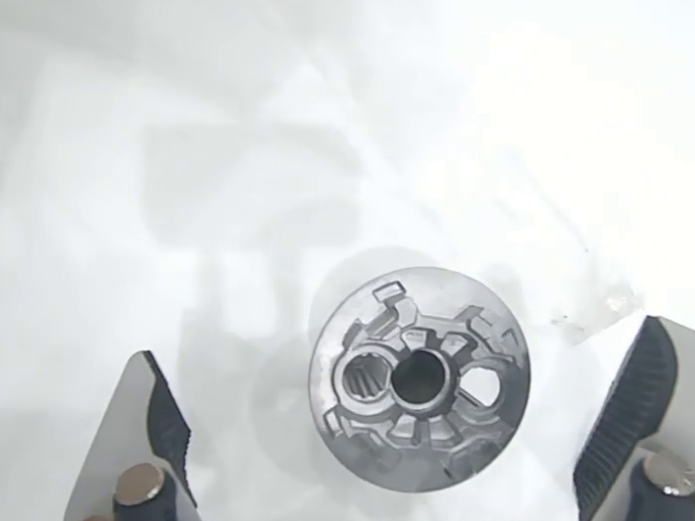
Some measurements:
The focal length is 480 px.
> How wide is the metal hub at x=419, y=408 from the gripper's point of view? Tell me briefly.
Probably around 56 millimetres.
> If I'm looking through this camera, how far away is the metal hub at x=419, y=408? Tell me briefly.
Depth: 124 millimetres.
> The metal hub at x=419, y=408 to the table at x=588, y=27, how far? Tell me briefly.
About 159 millimetres.
